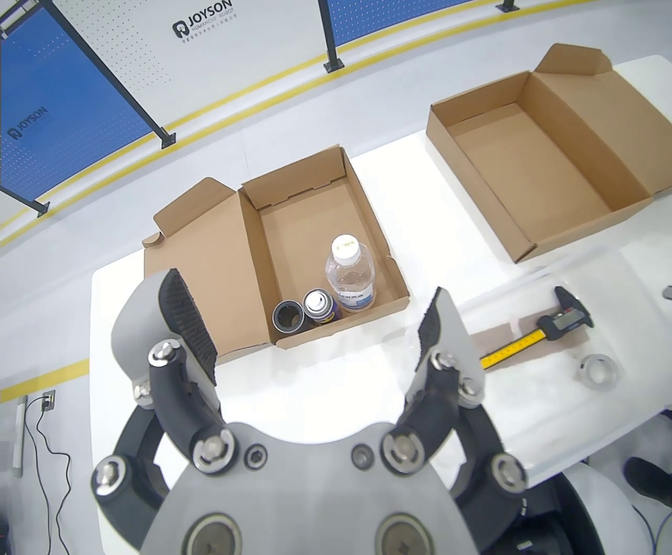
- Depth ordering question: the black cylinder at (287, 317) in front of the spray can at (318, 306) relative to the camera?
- no
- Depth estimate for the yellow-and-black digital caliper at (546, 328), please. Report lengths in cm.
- 34.6 centimetres
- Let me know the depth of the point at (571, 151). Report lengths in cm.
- 41.9 centimetres
